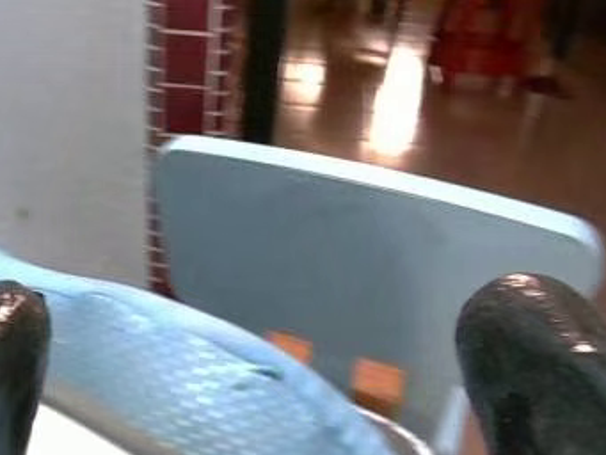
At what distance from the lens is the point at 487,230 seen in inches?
22.19

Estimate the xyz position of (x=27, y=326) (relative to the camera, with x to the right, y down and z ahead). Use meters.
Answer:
(-0.035, 0.013, 0.087)

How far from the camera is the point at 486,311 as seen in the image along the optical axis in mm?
97

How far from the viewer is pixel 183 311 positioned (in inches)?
11.89

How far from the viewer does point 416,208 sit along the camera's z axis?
57.4 centimetres

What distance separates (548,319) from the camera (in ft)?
0.290

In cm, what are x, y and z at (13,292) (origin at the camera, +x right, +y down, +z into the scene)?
(-3.9, 0.9, 9.1)

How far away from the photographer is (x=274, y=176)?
60.0 centimetres

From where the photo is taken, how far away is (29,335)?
0.283 feet

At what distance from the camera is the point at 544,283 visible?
0.098 m

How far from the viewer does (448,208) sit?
567 millimetres
